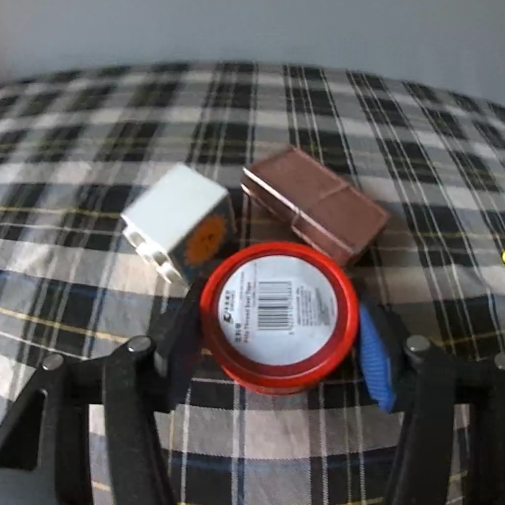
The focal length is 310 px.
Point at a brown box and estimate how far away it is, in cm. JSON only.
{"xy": [315, 207], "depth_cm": 14.8}
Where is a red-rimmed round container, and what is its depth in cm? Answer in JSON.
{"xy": [280, 324], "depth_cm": 9.4}
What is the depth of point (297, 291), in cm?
10.1
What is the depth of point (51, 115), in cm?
21.8
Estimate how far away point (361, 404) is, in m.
0.104
